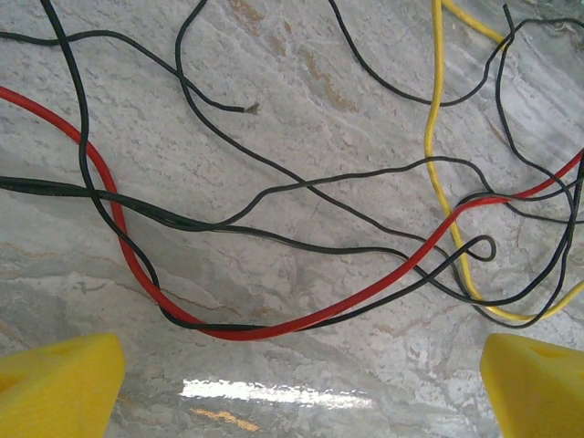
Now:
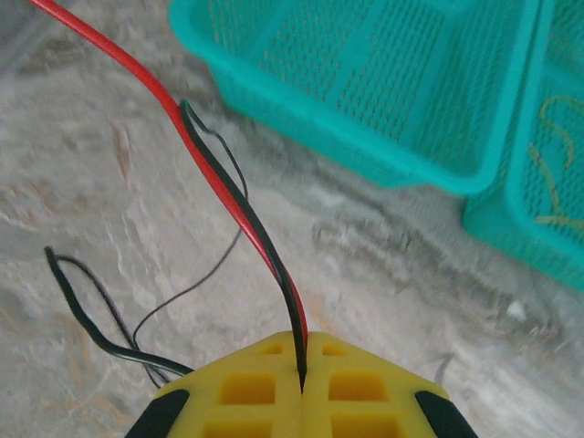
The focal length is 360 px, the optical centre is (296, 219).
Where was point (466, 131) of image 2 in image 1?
out of view
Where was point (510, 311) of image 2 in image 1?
out of view
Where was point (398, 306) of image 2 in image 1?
out of view
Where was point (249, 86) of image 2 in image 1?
out of view
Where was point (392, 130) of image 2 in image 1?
out of view
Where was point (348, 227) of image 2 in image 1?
out of view
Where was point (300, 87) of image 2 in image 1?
out of view
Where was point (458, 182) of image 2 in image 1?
out of view
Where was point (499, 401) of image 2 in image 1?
[532, 111]
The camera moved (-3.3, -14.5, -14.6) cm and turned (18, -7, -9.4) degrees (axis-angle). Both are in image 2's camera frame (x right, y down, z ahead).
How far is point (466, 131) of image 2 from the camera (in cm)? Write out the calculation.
Same point in image 1: out of view, so can't triangulate
Estimated depth: about 30.5 cm
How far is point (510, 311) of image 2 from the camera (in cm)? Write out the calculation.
Same point in image 1: out of view, so can't triangulate
Estimated depth: about 35.7 cm
